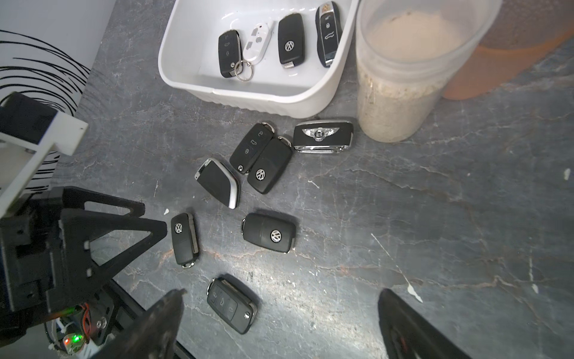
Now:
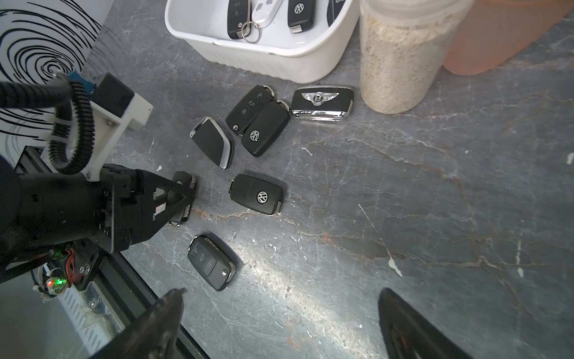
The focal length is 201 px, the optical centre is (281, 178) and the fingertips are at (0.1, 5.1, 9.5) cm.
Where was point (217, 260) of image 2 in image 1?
[238, 303]
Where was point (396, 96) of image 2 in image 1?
[396, 131]
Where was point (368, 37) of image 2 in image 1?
[368, 90]
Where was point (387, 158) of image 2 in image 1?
[393, 186]
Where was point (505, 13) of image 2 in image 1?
[493, 58]
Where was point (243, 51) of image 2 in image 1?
[242, 98]
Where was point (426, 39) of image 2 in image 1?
[424, 94]
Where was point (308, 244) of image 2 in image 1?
[326, 277]
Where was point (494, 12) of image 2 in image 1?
[481, 58]
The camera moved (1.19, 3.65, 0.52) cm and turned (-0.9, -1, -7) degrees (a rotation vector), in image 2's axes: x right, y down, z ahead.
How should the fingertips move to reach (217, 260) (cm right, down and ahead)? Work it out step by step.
Same point in image 1: (238, 303)
Lens distortion: small, but non-square pixels can throw off triangulation
Depth ≈ 23.0 cm
Right of the camera ≈ -7.2 cm
Down from the camera ≈ 8.7 cm
Offset = (right, down, depth) - fingertips = (-7.2, 8.7, 23.0) - (0.1, 5.1, 9.5) = (-7.3, 3.6, 13.5) cm
Between the fingers? no
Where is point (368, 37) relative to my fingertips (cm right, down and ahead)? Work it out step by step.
Same point in image 1: (368, 90)
Lens distortion: small
Without the rotation = (368, 90) rotated by (0.9, 1, 7) degrees = (383, 97)
Shift in y = 97 - 37 = 60 px
Pixels from centre = 97 - 178 = -81 px
Depth = (focal length × move down - pixels from centre × move ahead) / shift = (201 × 3.65 - (-81) × 0.52) / 60 = (733.65 - (-42.12)) / 60 = 775.77 / 60 = 12.9 cm
Right of the camera ≈ 5.7 cm
Down from the camera ≈ -8.4 cm
Offset = (right, down, depth) - fingertips = (5.7, -8.4, 12.9) - (0.1, 5.1, 9.5) = (5.6, -13.5, 3.4) cm
Between the fingers? no
